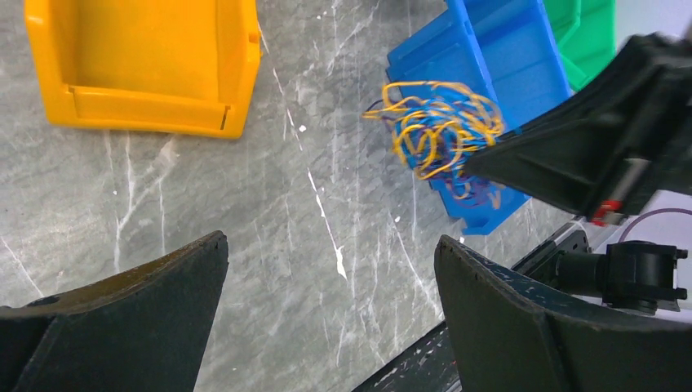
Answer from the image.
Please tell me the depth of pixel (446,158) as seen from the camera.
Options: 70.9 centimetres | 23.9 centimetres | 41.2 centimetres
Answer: 23.9 centimetres
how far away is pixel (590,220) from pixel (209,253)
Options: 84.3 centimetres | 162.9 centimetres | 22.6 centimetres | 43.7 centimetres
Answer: 22.6 centimetres
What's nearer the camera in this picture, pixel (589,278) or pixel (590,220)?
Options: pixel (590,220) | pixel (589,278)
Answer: pixel (590,220)
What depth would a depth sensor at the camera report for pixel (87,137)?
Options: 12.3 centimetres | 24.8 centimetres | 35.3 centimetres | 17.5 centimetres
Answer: 24.8 centimetres
